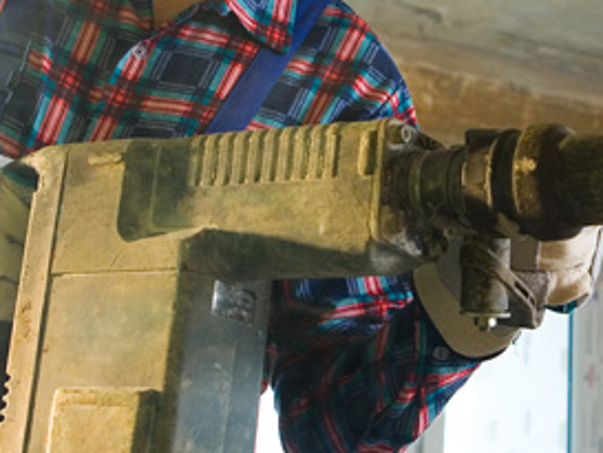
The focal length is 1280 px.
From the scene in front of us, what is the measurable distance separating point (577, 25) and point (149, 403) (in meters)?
3.20

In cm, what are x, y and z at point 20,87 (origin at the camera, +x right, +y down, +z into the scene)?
(-35, -18, 164)

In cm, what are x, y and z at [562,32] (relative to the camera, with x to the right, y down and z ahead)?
(88, -65, 423)

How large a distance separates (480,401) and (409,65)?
3.83 feet

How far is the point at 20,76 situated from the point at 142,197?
39 cm

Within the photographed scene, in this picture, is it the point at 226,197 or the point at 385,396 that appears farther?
the point at 385,396

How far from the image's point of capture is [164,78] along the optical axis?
168 cm

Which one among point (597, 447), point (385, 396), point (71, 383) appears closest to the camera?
point (71, 383)

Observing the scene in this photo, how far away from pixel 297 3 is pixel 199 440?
68 centimetres

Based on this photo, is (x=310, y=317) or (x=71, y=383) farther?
(x=310, y=317)

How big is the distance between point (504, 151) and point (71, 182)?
500 mm

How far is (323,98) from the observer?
174 cm

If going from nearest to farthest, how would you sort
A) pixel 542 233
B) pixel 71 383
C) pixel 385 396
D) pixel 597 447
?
pixel 542 233 < pixel 71 383 < pixel 385 396 < pixel 597 447

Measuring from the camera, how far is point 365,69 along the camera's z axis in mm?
1764

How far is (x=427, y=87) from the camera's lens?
433 centimetres

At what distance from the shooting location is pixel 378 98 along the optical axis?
5.82 ft

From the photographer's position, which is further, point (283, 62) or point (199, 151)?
point (283, 62)

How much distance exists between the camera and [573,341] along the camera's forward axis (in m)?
4.47

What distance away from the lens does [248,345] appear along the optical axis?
1367mm

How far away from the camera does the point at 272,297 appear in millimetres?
1512

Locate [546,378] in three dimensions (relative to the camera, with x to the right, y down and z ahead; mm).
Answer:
(853, 529, 4460)

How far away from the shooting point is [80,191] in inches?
54.0

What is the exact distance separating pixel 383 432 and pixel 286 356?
0.63 feet
